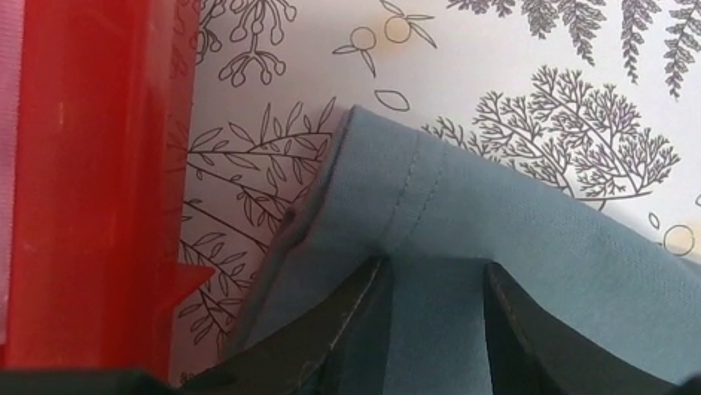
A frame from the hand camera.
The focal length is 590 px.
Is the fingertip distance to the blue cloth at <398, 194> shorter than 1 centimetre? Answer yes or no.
no

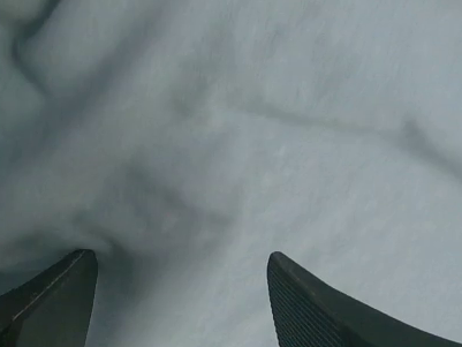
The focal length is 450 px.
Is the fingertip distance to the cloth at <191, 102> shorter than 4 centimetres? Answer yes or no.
no

